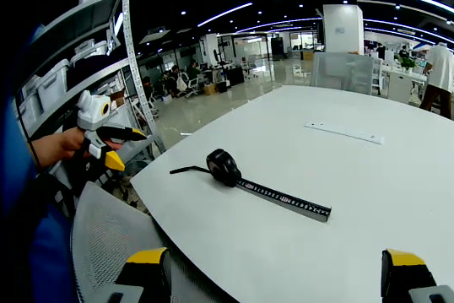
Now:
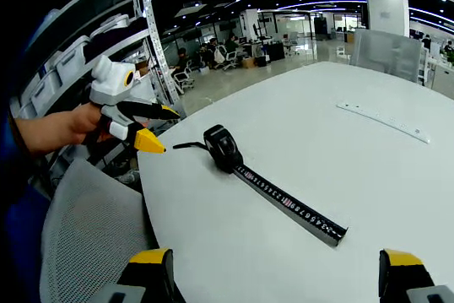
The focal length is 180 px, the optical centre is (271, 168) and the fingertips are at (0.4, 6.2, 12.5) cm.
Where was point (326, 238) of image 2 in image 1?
[317, 218]
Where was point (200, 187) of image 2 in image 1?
[207, 200]
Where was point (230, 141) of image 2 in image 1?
[232, 161]
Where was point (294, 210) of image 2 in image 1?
[291, 203]
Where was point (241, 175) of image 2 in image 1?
[242, 186]
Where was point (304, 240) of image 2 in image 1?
[302, 222]
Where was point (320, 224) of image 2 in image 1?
[311, 208]
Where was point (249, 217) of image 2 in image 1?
[255, 217]
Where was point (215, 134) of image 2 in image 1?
[219, 156]
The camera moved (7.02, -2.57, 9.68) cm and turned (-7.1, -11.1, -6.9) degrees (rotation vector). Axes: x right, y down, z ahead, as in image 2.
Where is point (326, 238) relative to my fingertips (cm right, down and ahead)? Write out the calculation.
Same point in image 1: (317, 218)
Lens distortion: too large to triangulate
Depth by eye ≈ 22.8 cm
Right of the camera ≈ 7.6 cm
Down from the camera ≈ 9.8 cm
Offset = (right, down, depth) − fingertips = (7.6, 9.8, 22.8) − (0.4, 6.2, 12.5) = (7.2, 3.6, 10.3) cm
If I closed now, would that point be between the fingertips? no
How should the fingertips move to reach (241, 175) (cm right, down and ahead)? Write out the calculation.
Same point in image 1: (242, 186)
Lens distortion: small
With the camera's turn undone = (242, 186) rotated by (7.1, 11.1, 6.9) degrees = (277, 162)
Disparity in x = 277 − 241 = 36 px
Pixels from centre = 277 − 271 = 6 px
Depth = (focal length × move right − pixels from centre × move ahead) ÷ disparity = (180 × 7.02 − 6 × 9.68) ÷ 36 = (1263.6 − 58.08) ÷ 36 = 1205.52 ÷ 36 = 33.5 cm
Right of the camera = (x − centre x) × depth ÷ focal length = (241 − 271) × 33.5 ÷ 180 = -5.6 cm
Down from the camera = (y − centre y) × depth ÷ focal length = (175 − 168) × 33.5 ÷ 180 = 1.3 cm
Offset = (right, down, depth) − fingertips = (-5.6, 1.3, 33.5) − (0.4, 6.2, 12.5) = (-6.0, -4.9, 21.0) cm
If I closed now, would that point be between the fingertips? no
